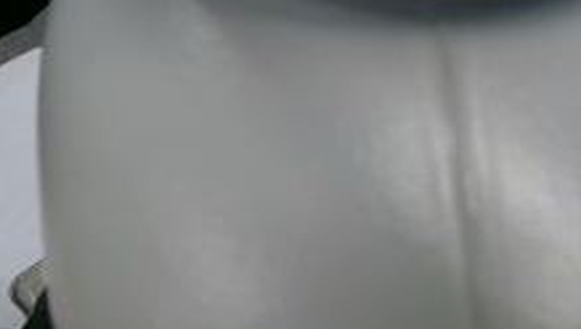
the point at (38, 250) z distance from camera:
376 millimeters
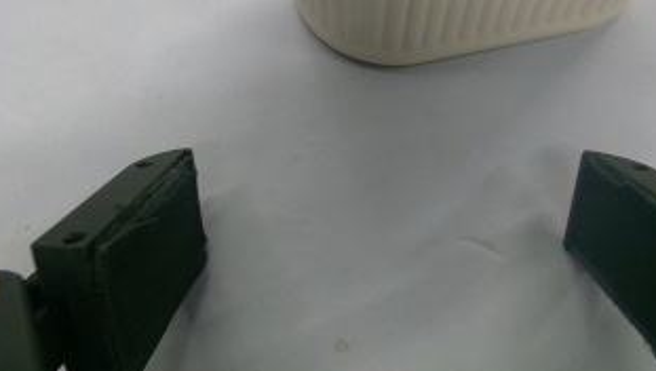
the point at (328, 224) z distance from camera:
102 millimeters
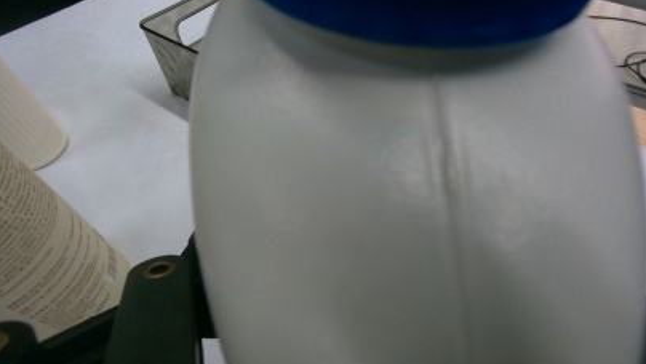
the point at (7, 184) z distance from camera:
143 millimeters
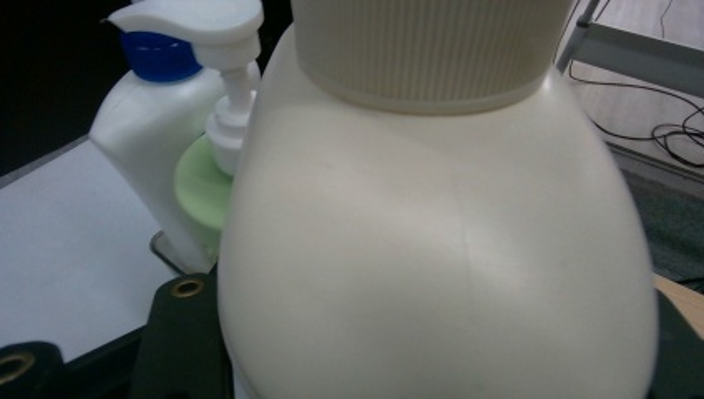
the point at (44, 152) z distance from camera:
542 millimeters
